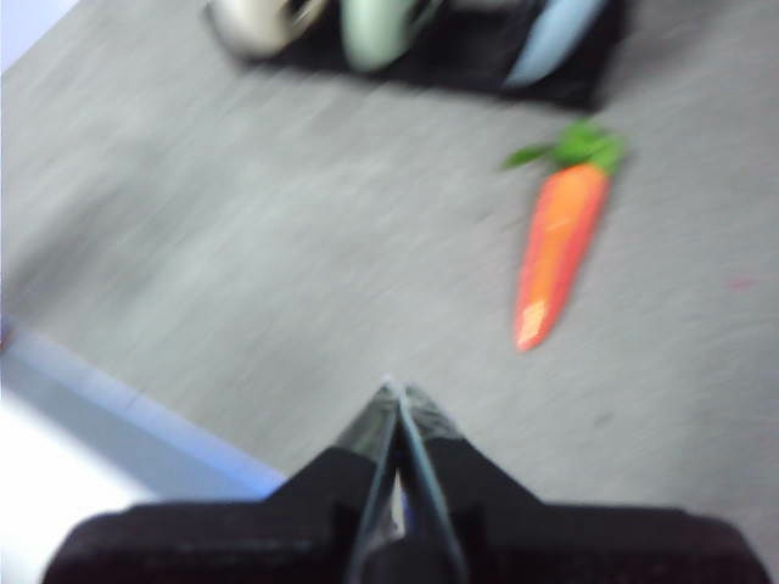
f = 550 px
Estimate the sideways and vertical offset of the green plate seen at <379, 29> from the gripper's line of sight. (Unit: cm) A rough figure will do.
Move 2 cm to the left and 11 cm up.
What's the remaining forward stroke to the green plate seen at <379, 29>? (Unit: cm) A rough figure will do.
40 cm forward.
